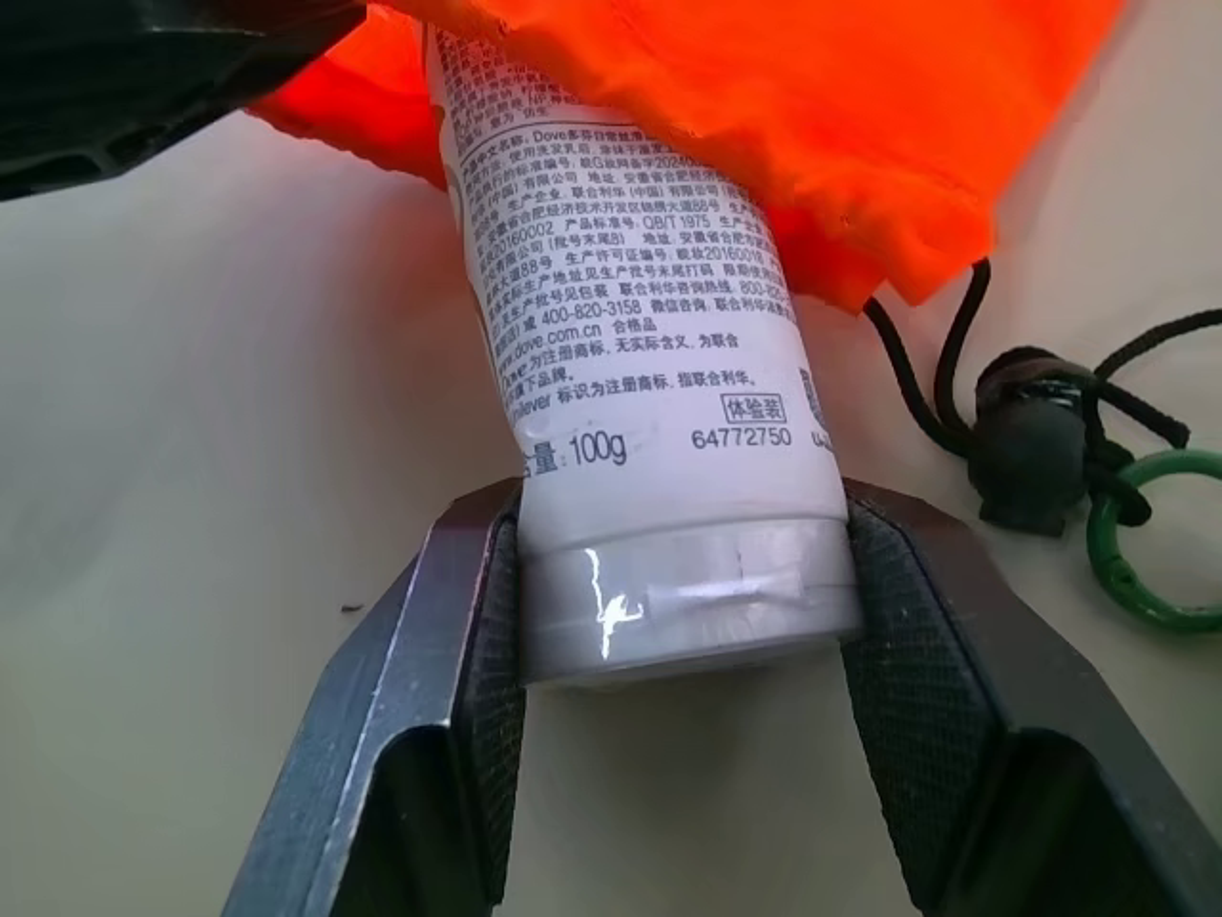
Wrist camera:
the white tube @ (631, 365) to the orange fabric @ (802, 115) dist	1.9 inches
